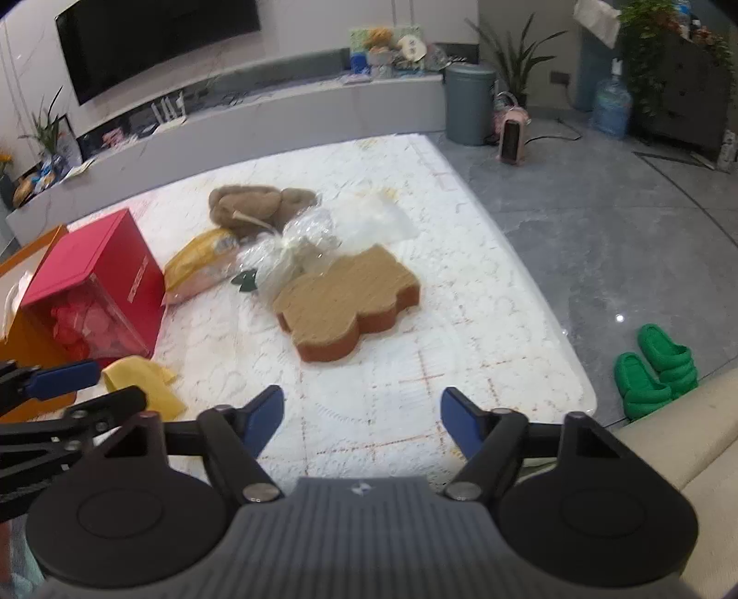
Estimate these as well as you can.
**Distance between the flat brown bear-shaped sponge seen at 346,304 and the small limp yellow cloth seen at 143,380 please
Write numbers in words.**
seven inches

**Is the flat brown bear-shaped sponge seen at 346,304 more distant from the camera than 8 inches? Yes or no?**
yes

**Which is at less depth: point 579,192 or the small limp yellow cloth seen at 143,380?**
the small limp yellow cloth seen at 143,380

